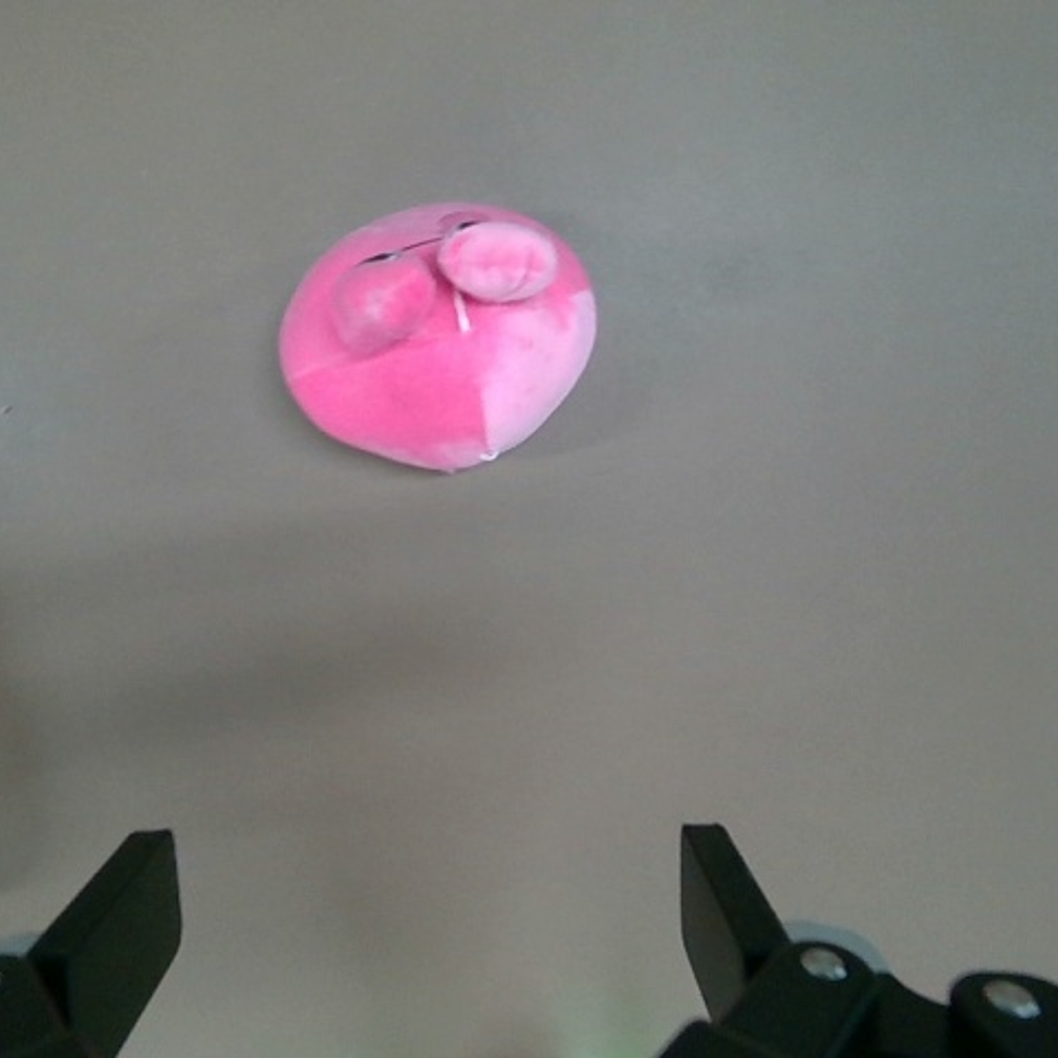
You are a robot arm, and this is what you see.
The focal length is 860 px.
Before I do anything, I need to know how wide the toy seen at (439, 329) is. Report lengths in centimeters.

approximately 16.5cm

